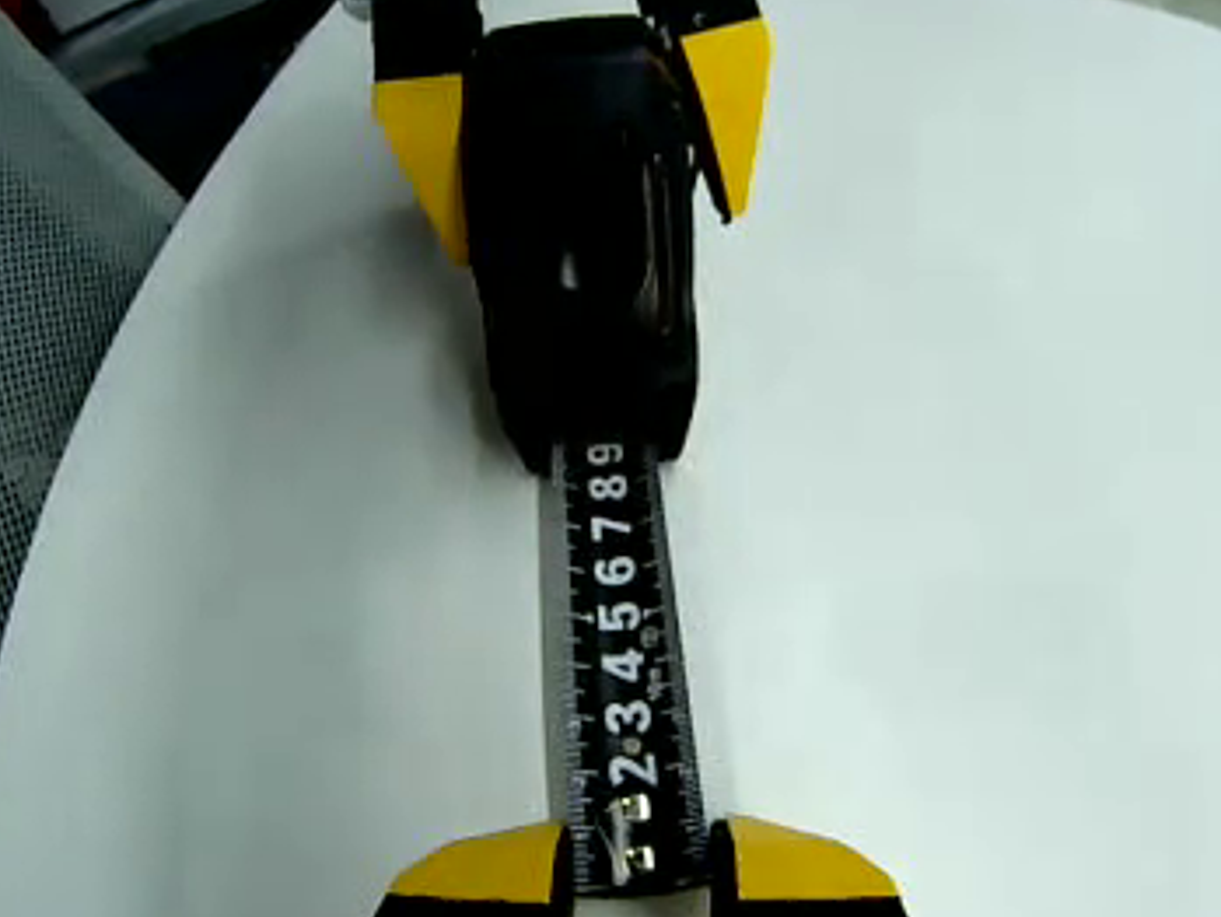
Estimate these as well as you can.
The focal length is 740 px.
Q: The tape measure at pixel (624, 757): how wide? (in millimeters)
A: 24
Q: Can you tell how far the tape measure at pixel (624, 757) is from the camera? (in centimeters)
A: 12.0
